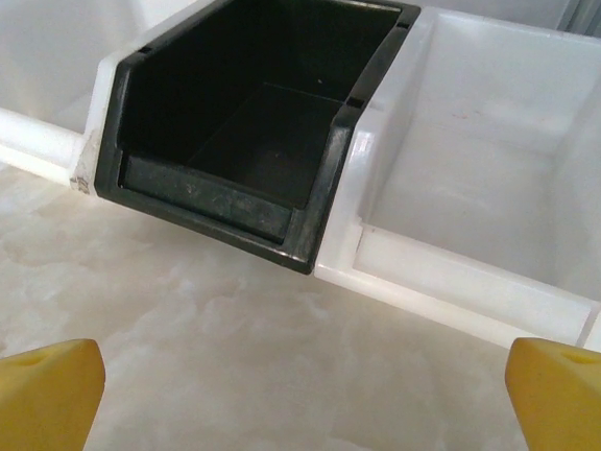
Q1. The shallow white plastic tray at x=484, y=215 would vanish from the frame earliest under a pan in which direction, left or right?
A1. left

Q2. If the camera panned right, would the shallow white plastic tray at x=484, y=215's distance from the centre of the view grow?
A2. no

